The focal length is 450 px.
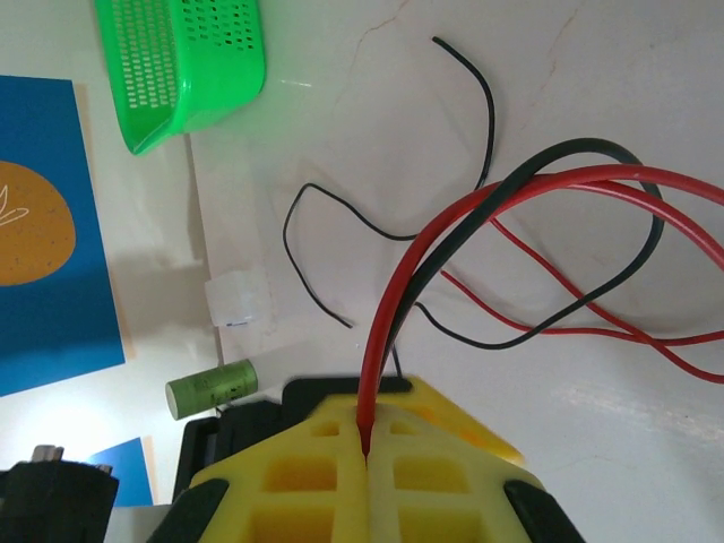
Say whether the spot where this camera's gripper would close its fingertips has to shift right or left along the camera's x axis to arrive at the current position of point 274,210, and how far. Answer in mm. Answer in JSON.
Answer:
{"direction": "left", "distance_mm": 93}

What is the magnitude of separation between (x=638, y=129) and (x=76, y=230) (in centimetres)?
67.8

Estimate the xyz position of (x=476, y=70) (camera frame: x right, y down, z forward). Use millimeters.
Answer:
(66, -113, 248)

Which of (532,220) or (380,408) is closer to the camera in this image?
(380,408)

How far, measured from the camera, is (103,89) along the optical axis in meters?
0.633

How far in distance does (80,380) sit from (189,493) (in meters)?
0.703

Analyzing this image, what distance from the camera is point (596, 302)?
22.2 cm

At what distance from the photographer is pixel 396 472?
0.069 meters

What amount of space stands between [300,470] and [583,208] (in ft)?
0.656

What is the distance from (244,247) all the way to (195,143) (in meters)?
0.196

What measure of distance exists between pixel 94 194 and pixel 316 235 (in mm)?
411

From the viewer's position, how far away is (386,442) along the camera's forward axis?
7.5 cm

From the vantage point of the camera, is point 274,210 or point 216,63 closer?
point 216,63

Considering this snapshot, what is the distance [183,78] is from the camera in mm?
360

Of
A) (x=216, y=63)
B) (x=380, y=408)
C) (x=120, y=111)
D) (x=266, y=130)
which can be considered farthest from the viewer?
(x=120, y=111)

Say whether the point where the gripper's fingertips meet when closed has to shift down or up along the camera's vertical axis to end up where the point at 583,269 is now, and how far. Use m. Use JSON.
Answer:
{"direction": "up", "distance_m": 0.035}

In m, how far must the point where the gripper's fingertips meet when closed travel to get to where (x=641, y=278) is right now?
0.172

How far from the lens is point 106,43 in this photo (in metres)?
0.531

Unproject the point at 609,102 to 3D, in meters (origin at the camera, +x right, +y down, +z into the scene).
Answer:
(0.114, -0.077, 0.202)

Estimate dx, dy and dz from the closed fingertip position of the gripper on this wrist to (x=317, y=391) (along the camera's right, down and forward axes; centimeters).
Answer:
(-1.4, 0.3, 4.0)

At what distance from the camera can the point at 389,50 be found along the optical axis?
304mm

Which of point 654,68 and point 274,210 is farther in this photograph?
point 274,210

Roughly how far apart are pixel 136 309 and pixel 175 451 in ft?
0.816

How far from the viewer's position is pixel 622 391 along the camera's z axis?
0.718 ft

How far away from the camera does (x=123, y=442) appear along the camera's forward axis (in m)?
0.679

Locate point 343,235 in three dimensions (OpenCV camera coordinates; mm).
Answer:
(-14, -31, 384)

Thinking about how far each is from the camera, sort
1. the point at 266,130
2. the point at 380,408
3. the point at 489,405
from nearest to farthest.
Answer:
the point at 380,408 < the point at 489,405 < the point at 266,130
